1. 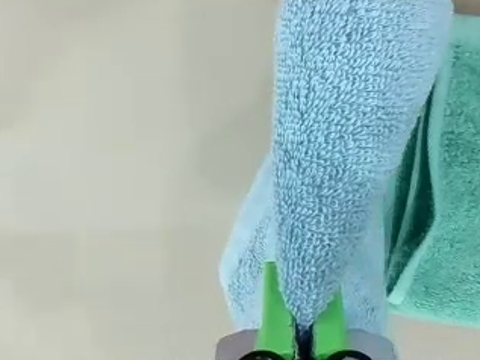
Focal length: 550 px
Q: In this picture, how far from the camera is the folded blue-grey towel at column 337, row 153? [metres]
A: The camera is 0.123 m from the folded blue-grey towel at column 337, row 153.
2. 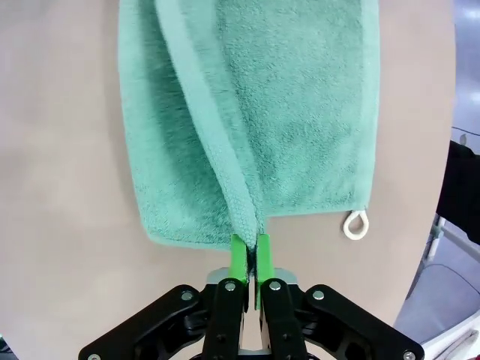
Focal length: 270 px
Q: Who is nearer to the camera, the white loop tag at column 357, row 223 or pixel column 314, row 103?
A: Pixel column 314, row 103 is in front.
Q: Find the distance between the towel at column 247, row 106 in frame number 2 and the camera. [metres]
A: I'd estimate 0.196 m.
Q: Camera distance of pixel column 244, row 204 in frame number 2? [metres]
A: That's 0.137 m.
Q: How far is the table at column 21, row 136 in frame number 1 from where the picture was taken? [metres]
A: 0.419 m from the camera.
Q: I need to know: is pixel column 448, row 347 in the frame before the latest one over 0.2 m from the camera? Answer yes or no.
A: Yes
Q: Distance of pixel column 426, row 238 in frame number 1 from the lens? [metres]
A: Somewhere near 0.292 m.
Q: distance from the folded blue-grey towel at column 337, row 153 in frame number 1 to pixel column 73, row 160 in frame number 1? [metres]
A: Roughly 0.319 m.
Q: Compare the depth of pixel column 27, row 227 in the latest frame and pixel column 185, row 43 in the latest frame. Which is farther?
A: I'd go with pixel column 27, row 227 in the latest frame.
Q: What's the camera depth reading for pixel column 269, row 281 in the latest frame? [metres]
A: I'd say 0.109 m.
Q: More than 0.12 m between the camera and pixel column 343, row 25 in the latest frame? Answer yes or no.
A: Yes
